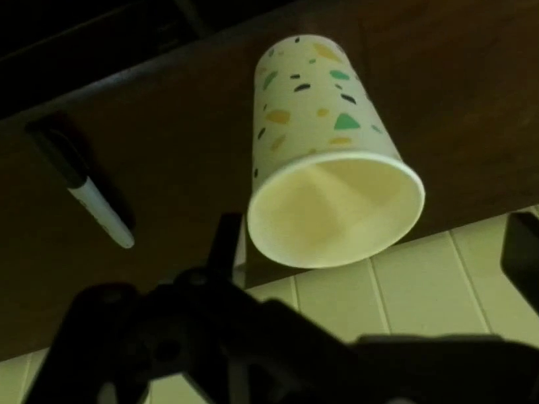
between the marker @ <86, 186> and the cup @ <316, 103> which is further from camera The marker
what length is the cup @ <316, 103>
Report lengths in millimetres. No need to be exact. 120 mm
